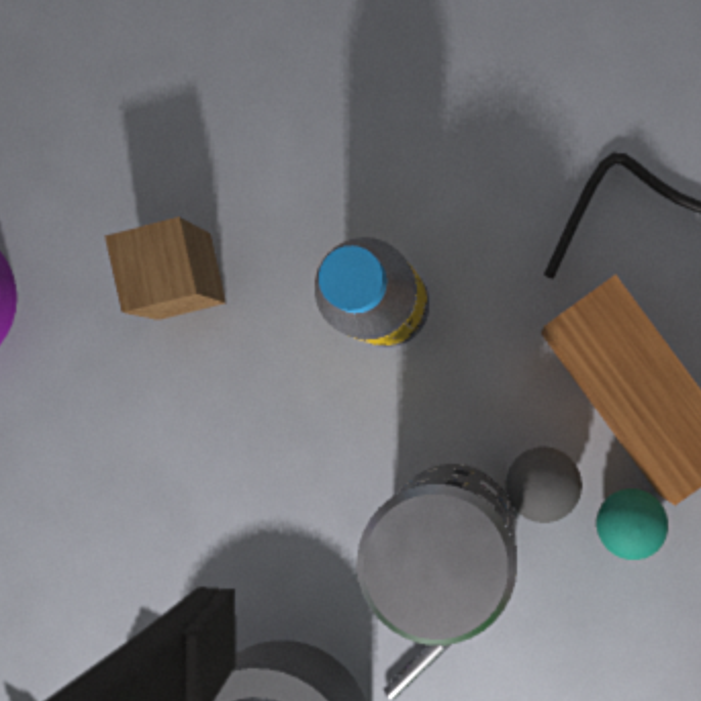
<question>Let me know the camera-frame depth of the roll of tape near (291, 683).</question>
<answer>412 millimeters from the camera.</answer>
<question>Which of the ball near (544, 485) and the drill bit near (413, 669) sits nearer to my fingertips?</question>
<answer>The ball, it's closer.</answer>
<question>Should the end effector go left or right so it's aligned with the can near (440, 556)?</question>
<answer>Looks like left.</answer>
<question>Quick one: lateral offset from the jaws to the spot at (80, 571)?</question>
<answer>Approximately 235 millimeters to the left.</answer>
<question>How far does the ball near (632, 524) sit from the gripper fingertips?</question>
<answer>Roughly 298 millimeters.</answer>
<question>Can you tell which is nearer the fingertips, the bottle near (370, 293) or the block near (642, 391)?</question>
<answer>The nearer one: the bottle.</answer>
